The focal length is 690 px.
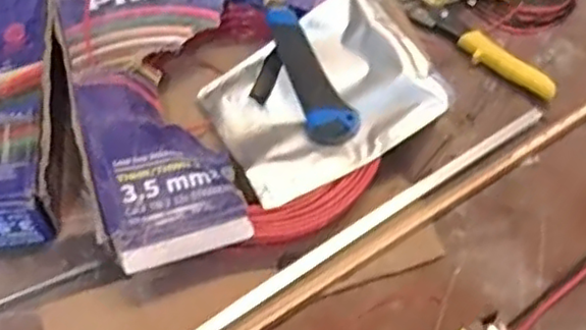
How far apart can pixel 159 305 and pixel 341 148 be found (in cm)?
19.7

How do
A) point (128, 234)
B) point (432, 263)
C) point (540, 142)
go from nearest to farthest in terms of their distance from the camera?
point (128, 234)
point (432, 263)
point (540, 142)

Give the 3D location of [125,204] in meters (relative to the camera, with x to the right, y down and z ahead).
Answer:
(-0.128, 0.030, 0.530)

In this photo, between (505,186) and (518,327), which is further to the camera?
(505,186)

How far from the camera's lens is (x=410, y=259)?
0.581 metres

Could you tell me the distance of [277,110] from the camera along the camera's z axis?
0.617 meters

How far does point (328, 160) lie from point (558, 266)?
0.217 metres

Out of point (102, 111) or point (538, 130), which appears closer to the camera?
point (102, 111)

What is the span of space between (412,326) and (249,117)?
0.228m

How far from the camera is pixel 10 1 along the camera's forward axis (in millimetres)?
623

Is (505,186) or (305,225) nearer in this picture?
(305,225)

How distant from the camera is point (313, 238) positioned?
57.9 cm

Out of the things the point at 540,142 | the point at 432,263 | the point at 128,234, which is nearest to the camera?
the point at 128,234

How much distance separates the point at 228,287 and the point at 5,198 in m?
0.186

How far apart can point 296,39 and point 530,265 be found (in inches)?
11.34

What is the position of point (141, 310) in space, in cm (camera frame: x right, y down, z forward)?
(-12.1, 11.6, 55.6)

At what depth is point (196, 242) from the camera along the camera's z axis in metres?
0.526

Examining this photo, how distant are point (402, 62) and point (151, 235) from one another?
254 mm

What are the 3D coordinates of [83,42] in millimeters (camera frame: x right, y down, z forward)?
(-183, -107, 598)

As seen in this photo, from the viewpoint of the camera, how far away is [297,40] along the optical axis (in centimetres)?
63.0

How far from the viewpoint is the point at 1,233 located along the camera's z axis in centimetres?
55.5

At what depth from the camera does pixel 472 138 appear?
0.638 metres

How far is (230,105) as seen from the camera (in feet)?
2.061
